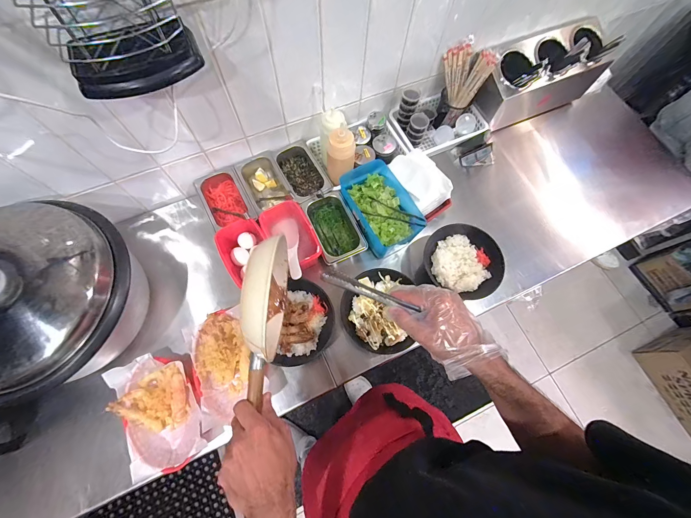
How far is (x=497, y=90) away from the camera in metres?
0.77

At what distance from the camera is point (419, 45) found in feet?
2.29

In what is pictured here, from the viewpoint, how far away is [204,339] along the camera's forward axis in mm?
634

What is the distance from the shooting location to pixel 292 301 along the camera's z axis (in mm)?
669

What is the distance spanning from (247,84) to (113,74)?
0.25 meters

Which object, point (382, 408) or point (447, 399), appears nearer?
point (382, 408)

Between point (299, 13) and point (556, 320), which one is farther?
point (556, 320)

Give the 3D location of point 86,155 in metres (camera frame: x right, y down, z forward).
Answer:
(-0.510, -0.203, 0.588)

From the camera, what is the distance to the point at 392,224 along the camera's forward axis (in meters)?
0.73

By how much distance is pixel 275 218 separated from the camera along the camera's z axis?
0.73m

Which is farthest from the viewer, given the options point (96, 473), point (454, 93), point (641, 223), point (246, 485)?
point (641, 223)

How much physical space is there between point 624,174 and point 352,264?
89.0cm

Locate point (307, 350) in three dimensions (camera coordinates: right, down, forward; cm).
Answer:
(-8.1, 19.5, 63.5)

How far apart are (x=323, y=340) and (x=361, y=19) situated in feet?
2.15

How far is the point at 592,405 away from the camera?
1.49 m

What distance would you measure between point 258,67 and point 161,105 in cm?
20.0

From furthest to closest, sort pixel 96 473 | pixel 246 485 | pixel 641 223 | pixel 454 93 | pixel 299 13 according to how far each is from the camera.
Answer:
pixel 641 223 → pixel 454 93 → pixel 96 473 → pixel 299 13 → pixel 246 485

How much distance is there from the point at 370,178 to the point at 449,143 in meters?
0.29

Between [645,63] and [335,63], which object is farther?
[645,63]

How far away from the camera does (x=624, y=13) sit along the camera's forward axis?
36.11 inches

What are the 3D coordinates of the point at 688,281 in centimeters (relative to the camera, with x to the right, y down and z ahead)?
(163.9, 10.9, 142.7)

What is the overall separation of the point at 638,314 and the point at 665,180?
1.10 metres

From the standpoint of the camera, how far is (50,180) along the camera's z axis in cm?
61.0
